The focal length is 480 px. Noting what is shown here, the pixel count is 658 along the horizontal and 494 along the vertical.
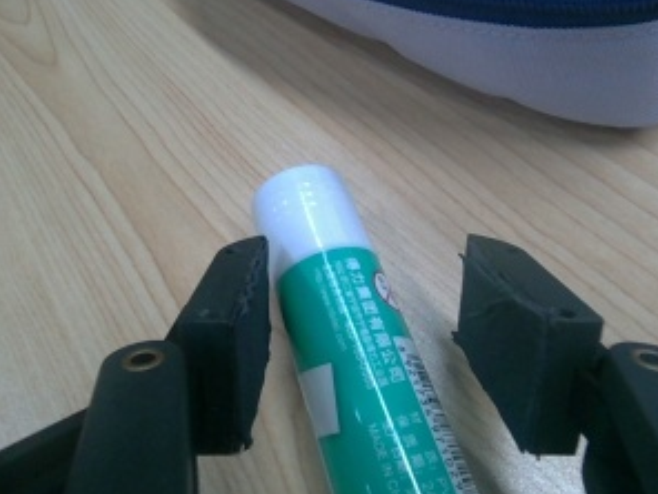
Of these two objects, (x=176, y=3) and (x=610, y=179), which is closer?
(x=610, y=179)

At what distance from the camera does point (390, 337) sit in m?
0.082

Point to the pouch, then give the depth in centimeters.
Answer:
[545,58], 12.2 centimeters

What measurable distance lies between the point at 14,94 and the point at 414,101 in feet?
0.500

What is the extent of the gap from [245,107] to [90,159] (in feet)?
0.181

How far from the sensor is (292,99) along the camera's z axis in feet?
0.552

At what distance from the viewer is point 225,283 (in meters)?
0.080

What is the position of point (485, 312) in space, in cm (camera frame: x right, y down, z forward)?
(2.7, 1.1, 8.4)

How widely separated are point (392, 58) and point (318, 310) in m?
0.121

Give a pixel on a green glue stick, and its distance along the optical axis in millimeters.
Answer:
[345, 346], 81 millimeters

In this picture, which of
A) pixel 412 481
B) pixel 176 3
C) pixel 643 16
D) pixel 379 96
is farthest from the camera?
pixel 176 3

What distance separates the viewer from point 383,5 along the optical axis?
134 millimetres

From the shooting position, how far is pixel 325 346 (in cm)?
8.2

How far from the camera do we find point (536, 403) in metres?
0.071

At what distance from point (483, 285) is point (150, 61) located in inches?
6.40

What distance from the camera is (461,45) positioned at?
0.430ft

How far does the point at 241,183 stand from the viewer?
0.490 ft

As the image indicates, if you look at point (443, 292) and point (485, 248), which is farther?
point (443, 292)

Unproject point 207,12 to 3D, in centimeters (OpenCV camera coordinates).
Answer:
(-5.1, -9.9, 20.3)
